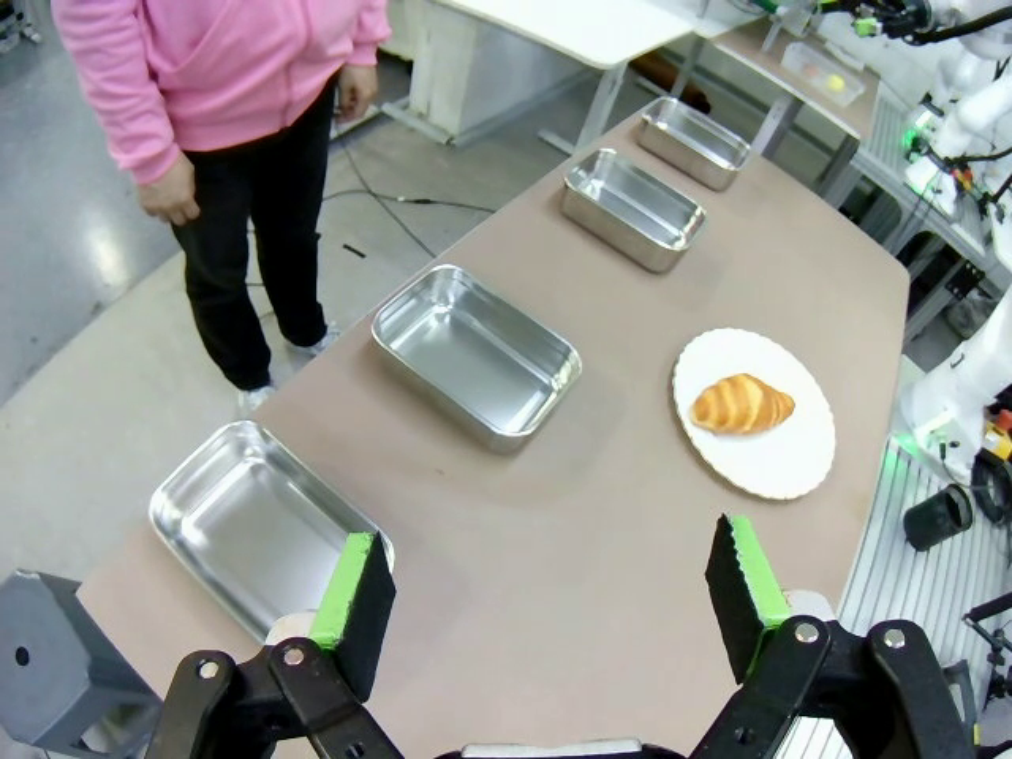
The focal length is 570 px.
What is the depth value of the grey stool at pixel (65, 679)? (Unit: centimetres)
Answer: 62.9
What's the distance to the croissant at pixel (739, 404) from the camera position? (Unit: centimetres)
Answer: 57.3
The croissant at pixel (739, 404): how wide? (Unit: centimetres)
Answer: 6.6
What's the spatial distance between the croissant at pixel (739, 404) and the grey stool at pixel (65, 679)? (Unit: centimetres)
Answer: 104.7
